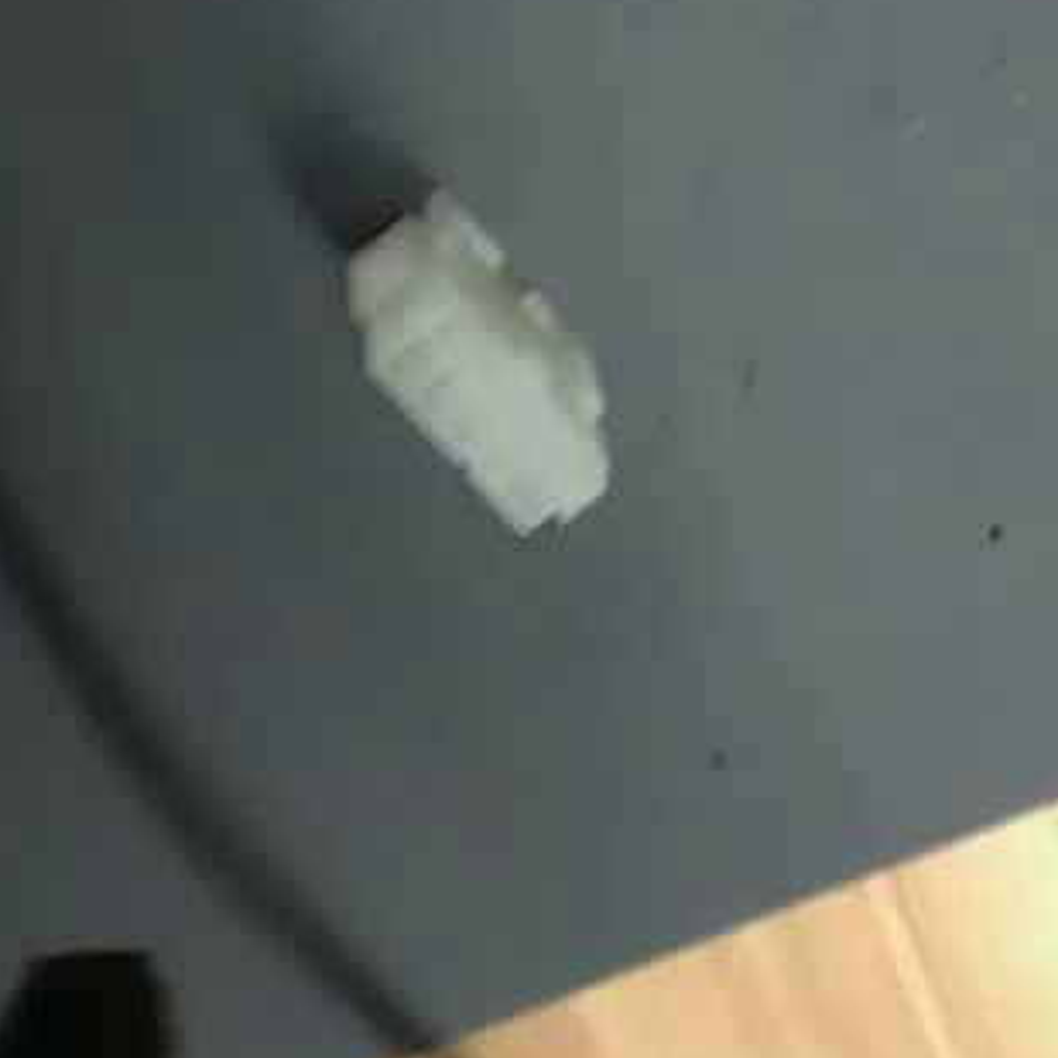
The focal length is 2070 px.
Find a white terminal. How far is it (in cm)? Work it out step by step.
Pixel: (467, 347)
Edge pixels: (375, 241), (596, 498)
Size in pixels = sqrt((596 - 375)^2 + (498 - 241)^2) = 339 px
True size: about 3.1 cm
Depth = focal length * true size / size in pixels = 2070 * 3.1 / 339 = 18.9 cm
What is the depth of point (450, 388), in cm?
18.3
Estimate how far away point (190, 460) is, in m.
0.208
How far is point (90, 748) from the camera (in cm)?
21.9
